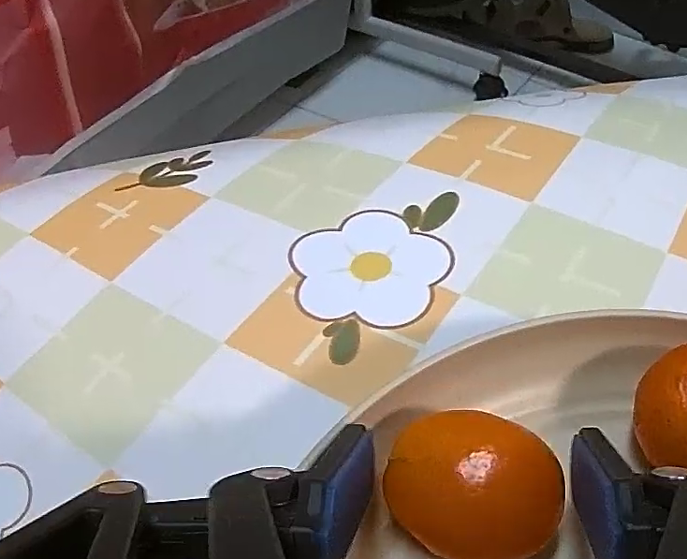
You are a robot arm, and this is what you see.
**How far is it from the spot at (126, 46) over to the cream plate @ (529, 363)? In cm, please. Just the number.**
77

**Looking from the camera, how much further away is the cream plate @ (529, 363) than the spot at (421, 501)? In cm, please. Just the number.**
3

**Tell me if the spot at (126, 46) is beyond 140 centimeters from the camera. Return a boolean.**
False

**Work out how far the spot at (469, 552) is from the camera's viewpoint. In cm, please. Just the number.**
15

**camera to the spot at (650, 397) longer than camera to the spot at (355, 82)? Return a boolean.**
False

